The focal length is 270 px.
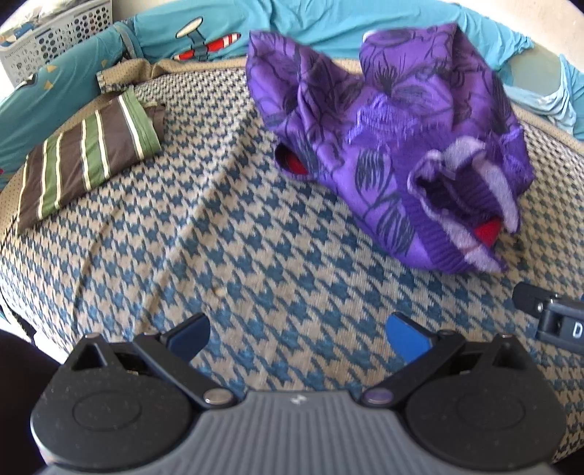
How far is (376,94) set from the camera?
178mm

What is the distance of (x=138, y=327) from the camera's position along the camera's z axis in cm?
17.5

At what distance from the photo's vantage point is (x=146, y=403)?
51 mm

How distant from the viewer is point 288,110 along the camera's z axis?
20.2cm

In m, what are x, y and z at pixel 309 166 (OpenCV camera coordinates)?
(0.009, -0.070, 0.216)

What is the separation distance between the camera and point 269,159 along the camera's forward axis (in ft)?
0.898

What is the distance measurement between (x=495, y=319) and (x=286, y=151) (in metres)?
0.239

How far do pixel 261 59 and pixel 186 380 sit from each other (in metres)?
0.222

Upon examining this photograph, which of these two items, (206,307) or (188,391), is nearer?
(188,391)

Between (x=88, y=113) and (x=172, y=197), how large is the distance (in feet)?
1.272

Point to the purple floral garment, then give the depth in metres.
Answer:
(386, 135), 0.161 metres

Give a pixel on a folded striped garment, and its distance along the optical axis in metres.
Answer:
[87,154], 0.260 metres

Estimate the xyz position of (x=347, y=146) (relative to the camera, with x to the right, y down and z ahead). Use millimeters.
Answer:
(34, -74, 179)

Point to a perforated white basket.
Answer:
[54, 33]

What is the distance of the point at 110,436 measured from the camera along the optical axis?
0.037 metres

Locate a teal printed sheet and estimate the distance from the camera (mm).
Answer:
(328,18), 347 mm

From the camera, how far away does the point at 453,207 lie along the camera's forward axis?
14.0 centimetres

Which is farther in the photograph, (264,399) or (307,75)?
(307,75)

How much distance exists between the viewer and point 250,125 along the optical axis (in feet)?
0.983

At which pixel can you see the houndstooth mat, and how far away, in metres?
[237,263], 0.204 metres

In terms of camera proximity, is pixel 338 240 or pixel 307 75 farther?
pixel 338 240

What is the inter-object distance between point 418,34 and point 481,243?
19.7 cm
